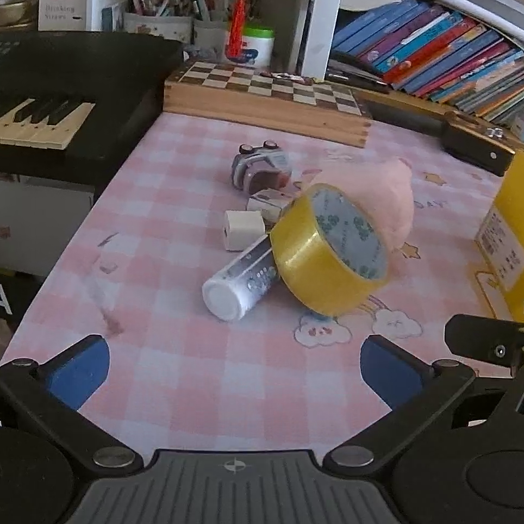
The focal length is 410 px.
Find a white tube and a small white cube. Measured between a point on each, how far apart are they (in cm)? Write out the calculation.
White tube: pixel (242, 278), depth ~ 26.0 cm
Small white cube: pixel (243, 229), depth ~ 31.7 cm
Offset in the image plane ~ 3.3 cm
Depth offset = 31.7 - 26.0 = 5.7 cm
Distance = sqrt(offset in the image plane**2 + depth offset**2) = sqrt(3.3**2 + 5.7**2) = 6.6 cm
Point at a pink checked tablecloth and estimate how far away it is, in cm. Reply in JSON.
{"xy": [193, 370], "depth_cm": 23.7}
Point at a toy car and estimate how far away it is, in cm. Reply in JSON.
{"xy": [261, 164], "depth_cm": 37.8}
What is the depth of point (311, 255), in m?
0.254
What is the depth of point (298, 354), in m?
0.257
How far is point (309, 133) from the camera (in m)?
0.529
